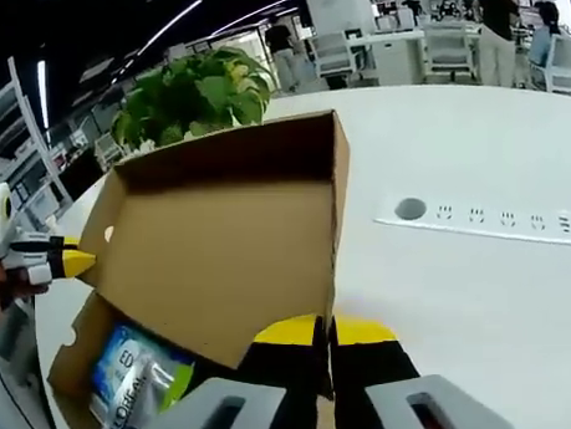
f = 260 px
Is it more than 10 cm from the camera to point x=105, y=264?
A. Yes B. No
A
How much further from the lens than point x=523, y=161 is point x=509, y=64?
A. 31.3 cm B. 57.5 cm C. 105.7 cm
C
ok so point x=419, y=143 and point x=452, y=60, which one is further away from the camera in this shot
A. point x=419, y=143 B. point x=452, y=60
B
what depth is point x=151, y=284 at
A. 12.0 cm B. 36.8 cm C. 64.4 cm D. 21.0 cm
D
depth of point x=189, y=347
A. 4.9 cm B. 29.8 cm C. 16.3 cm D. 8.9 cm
C
